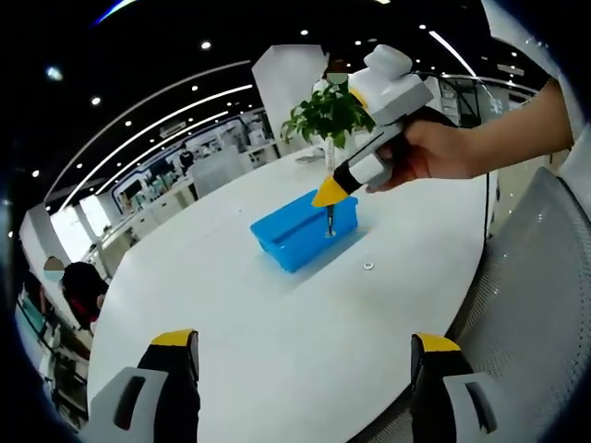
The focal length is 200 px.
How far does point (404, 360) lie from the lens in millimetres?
150

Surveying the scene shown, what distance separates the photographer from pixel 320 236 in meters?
0.304

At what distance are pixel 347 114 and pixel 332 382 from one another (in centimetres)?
73.3

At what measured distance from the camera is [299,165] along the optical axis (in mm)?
843

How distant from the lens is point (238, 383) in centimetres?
17.1

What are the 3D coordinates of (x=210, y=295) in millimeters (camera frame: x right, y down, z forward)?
(-172, 101, 309)

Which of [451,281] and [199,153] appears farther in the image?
[199,153]

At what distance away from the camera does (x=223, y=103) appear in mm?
3656

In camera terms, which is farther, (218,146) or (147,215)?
(218,146)

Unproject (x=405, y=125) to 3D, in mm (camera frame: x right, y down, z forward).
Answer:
(93, -107, 144)

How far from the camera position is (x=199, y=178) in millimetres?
1441

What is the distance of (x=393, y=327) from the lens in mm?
184

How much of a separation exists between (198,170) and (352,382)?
5.789 feet

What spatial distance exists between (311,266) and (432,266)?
18.2cm

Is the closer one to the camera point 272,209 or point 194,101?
point 272,209

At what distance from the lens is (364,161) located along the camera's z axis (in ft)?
0.550

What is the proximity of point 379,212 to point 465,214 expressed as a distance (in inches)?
7.22

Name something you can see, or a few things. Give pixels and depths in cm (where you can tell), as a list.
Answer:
- tweezers (330, 222)
- potted plant (331, 113): 55.8 cm
- washer (368, 266): 26.8 cm
- container (295, 235)
